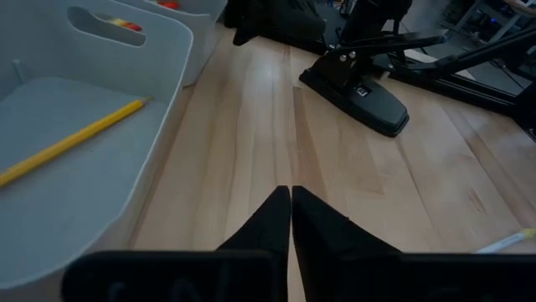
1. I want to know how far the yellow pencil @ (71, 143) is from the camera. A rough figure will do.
I'd estimate 0.19 metres.
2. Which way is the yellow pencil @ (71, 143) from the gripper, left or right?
Left!
